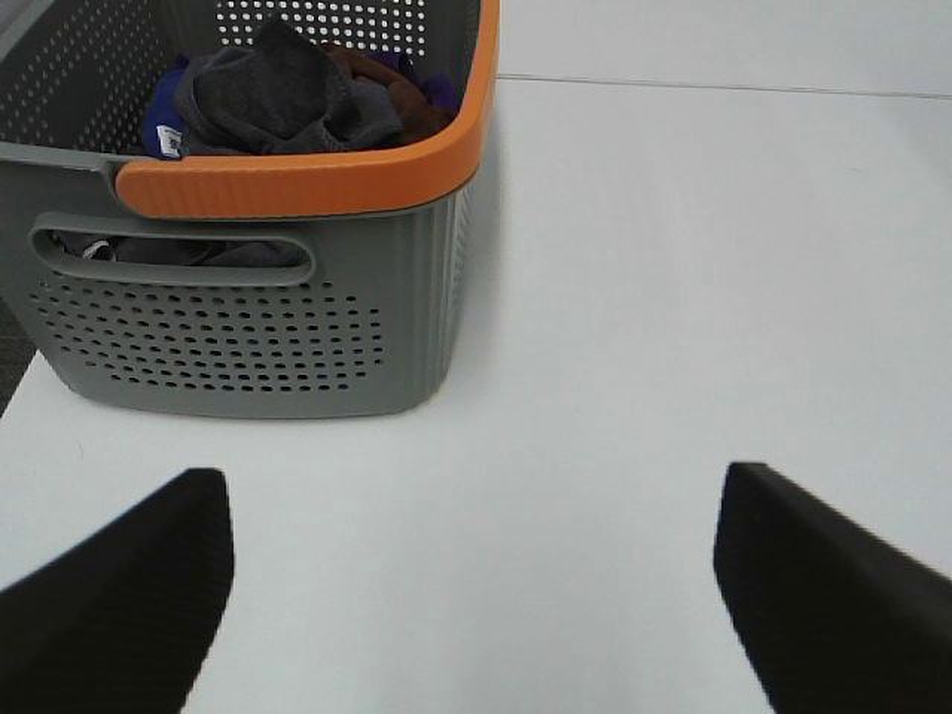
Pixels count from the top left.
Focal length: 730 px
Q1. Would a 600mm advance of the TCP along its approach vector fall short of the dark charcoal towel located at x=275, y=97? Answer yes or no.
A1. no

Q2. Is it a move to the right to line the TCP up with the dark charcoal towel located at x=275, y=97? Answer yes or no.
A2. no

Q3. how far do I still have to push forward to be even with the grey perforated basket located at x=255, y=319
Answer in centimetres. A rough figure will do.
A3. The remaining forward travel before the fingers are even with the grey perforated basket located at x=255, y=319 is 23cm.

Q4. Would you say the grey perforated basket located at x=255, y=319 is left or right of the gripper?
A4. Measured against the claw, the grey perforated basket located at x=255, y=319 lies left.

